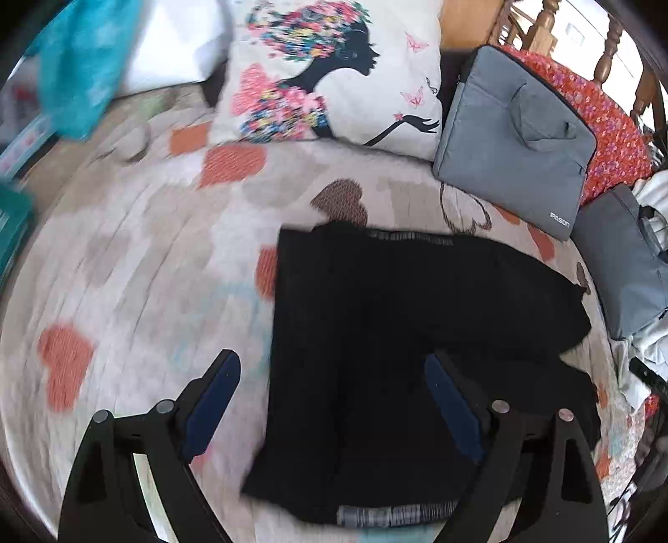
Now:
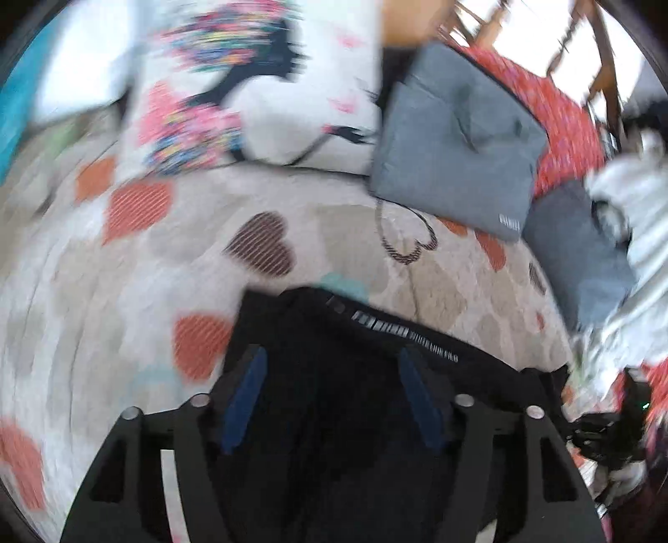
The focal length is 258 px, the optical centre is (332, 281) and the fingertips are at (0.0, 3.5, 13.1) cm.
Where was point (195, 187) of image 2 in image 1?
[284, 153]
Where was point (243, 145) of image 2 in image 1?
[326, 124]
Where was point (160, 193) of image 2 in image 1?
[252, 154]
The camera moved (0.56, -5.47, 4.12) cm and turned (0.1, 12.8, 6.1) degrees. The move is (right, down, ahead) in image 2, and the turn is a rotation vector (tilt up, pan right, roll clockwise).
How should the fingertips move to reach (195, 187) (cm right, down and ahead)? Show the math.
Same point in image 1: (284, 153)
Lens distortion: large, but it has little effect on this depth
With the camera's turn undone = (284, 153) rotated by (-0.1, -12.8, -6.1) degrees = (206, 153)
Shift in y = 153 - 187 = -34 px
Pixels from centre = 153 - 281 = -128 px
Depth = (focal length * move down - pixels from centre * move ahead) / shift = (258 * (-5.47) - (-128) * 4.12) / (-34) = (-1411.26 - (-527.36)) / (-34) = -883.9 / (-34) = 26.0 cm
Right of the camera ≈ -16.3 cm
Down from the camera ≈ -11.1 cm
From the fingertips = (right, down, depth) - fingertips = (-16.3, -11.1, 26.0) - (0.0, 3.5, 13.1) = (-16.3, -14.6, 12.9) cm
Would closing now pinch that exact spot? no
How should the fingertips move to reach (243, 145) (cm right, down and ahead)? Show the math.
Same point in image 1: (326, 124)
Lens distortion: too large to triangulate
Depth ≈ 27.1 cm
Right of the camera ≈ -11.0 cm
Down from the camera ≈ -16.6 cm
From the fingertips = (right, down, depth) - fingertips = (-11.0, -16.6, 27.1) - (0.0, 3.5, 13.1) = (-11.0, -20.1, 14.0) cm
Would closing now pinch that exact spot? no
